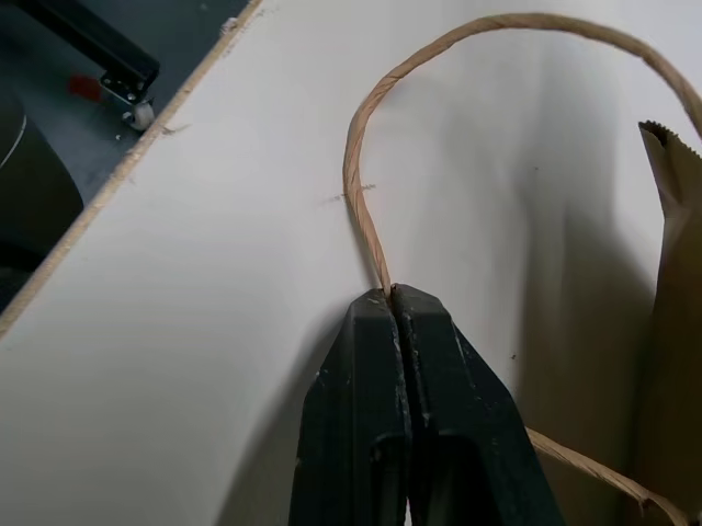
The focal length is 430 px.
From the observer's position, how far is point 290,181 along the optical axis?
0.331ft

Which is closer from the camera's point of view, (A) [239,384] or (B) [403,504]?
(B) [403,504]

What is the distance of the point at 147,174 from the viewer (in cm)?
8.4

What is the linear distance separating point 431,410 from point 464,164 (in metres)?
0.089

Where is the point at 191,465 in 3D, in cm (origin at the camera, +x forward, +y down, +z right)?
(7.8, 3.7, -2.8)

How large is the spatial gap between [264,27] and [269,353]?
78 millimetres

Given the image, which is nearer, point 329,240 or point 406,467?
point 406,467

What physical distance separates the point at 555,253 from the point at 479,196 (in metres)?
0.036

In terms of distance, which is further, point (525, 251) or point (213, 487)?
point (525, 251)

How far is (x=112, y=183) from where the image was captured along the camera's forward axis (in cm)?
8.1

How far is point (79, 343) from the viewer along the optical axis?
0.243ft

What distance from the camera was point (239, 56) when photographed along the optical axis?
10.0 centimetres

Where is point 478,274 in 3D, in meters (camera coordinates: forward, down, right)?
(0.124, 0.003, 0.038)

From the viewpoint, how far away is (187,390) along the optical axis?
8.1 cm

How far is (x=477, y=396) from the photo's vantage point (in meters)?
0.064

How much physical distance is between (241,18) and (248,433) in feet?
0.312

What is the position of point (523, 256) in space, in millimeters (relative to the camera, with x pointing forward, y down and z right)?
(136, -2, 56)

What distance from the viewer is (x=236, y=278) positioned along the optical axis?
90 millimetres

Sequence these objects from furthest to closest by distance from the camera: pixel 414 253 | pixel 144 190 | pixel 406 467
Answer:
pixel 414 253, pixel 144 190, pixel 406 467

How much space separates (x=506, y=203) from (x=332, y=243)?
0.066 meters

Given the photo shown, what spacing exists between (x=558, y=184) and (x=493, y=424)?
12.0 centimetres

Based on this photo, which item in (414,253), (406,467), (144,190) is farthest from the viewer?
(414,253)

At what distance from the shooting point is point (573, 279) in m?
0.145
